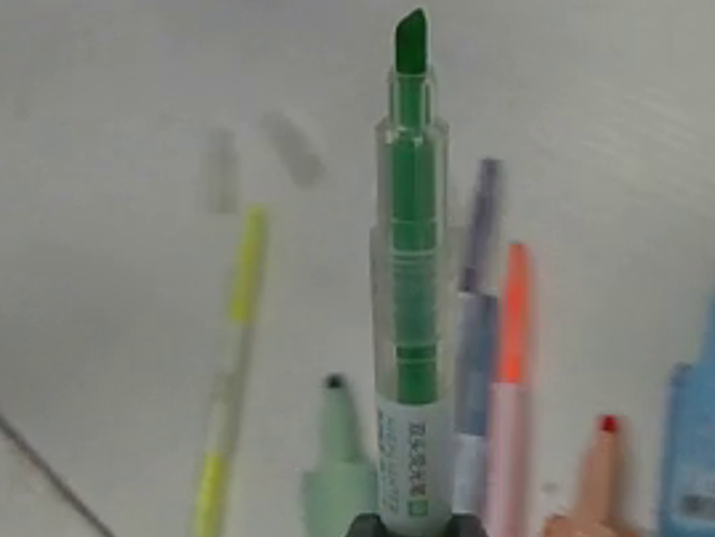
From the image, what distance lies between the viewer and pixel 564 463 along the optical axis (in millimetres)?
302

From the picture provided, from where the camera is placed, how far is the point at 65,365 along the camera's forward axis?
1.438ft

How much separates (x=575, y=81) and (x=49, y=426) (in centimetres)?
25.2

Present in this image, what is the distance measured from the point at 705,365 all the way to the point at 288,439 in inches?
5.90

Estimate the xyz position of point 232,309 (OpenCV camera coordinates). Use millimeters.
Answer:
(-45, 16, 389)

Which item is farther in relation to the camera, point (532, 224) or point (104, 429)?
point (104, 429)

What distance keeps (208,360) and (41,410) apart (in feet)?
0.303

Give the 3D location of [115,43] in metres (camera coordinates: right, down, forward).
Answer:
(-0.104, -0.096, 0.474)

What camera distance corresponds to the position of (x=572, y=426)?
0.303 metres

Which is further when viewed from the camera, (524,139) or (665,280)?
(524,139)

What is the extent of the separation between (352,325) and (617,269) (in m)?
0.096

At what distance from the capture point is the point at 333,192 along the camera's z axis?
380 millimetres

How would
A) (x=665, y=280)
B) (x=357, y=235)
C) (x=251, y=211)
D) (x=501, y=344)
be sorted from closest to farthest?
(x=665, y=280) < (x=501, y=344) < (x=357, y=235) < (x=251, y=211)

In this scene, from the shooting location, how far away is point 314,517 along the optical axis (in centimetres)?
33.6

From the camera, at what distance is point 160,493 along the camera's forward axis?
38.9 cm

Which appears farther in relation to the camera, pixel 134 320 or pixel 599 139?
pixel 134 320

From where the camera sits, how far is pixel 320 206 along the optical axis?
382 millimetres

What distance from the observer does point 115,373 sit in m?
0.420

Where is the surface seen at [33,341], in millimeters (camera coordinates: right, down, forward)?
(-137, 32, 455)

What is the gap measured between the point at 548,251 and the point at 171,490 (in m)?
0.167

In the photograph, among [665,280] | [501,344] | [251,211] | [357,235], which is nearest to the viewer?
[665,280]

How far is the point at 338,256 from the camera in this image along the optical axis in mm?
370

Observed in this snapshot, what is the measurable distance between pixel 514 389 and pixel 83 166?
0.238 meters
